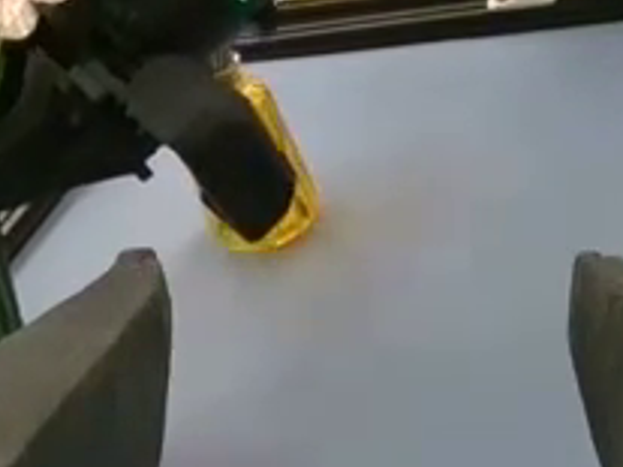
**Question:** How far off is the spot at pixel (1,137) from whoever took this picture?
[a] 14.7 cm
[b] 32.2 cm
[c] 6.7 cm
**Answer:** [b] 32.2 cm

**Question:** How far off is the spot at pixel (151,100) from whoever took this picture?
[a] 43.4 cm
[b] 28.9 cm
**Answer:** [b] 28.9 cm

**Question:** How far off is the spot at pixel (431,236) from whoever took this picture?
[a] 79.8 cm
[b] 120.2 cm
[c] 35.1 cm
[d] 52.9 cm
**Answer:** [d] 52.9 cm

